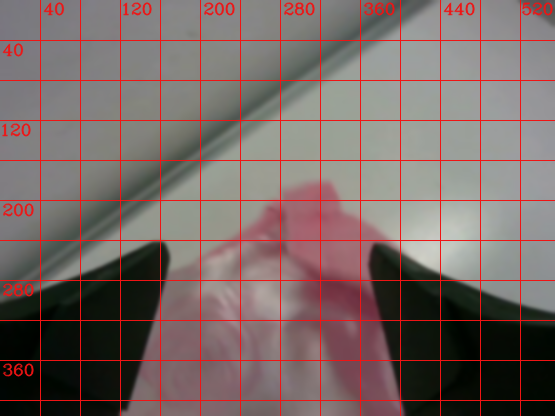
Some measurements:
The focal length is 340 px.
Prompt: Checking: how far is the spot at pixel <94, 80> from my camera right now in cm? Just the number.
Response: 34.0

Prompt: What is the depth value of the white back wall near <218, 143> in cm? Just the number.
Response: 50.9

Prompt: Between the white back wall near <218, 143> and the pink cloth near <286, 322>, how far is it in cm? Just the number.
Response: 28.0

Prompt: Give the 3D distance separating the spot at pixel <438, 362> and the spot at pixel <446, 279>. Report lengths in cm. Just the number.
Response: 2.4

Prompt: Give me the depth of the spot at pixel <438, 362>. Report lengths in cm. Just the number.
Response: 8.5

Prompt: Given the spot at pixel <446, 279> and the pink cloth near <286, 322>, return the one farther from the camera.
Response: pink cloth near <286, 322>

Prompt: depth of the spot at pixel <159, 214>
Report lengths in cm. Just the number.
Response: 47.8

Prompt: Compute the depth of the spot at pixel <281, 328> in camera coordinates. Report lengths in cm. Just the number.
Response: 37.3

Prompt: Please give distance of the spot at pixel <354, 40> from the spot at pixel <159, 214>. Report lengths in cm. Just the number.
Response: 39.9

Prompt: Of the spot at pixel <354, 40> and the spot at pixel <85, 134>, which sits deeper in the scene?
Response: spot at pixel <354, 40>

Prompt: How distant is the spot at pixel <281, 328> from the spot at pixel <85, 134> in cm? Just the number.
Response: 30.8

